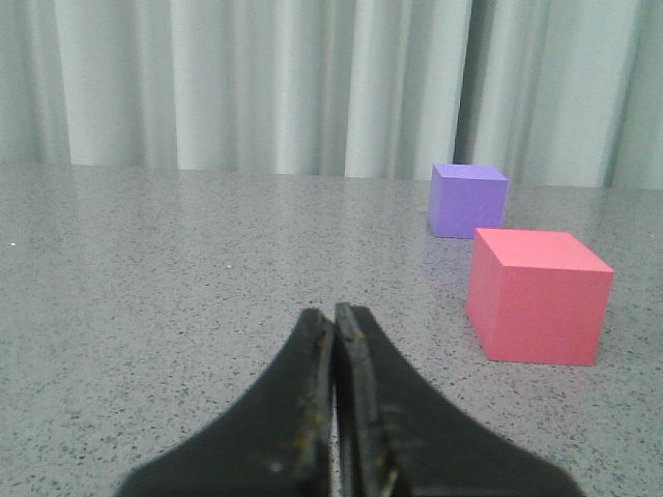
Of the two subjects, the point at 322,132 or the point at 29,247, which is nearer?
the point at 29,247

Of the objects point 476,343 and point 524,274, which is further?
point 476,343

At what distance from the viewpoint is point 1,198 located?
1.787ft

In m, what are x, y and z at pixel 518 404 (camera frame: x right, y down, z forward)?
(0.094, 0.091, 0.260)

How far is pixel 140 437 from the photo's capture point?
228 mm

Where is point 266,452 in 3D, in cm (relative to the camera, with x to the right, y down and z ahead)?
(-0.8, 2.8, 6.2)

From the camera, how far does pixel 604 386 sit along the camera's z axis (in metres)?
0.277

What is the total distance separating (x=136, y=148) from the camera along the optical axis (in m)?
0.735

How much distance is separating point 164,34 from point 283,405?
70.0cm

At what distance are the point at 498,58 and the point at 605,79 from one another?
14.1 cm

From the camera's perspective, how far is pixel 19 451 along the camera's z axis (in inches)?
8.53

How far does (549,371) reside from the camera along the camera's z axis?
288 mm

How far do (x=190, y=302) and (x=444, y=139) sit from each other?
0.457m

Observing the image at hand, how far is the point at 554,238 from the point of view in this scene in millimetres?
318

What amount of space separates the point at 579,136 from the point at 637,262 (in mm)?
299

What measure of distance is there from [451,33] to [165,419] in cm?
57.6

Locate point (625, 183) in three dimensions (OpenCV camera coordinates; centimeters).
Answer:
(42.3, -6.0, 74.1)

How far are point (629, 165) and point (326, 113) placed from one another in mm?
439

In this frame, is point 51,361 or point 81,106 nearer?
point 51,361

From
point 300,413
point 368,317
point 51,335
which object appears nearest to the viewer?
point 300,413

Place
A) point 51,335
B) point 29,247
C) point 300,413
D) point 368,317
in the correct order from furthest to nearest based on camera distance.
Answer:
point 29,247 → point 51,335 → point 368,317 → point 300,413

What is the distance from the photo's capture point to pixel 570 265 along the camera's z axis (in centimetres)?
28.0

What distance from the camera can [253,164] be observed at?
2.427 ft
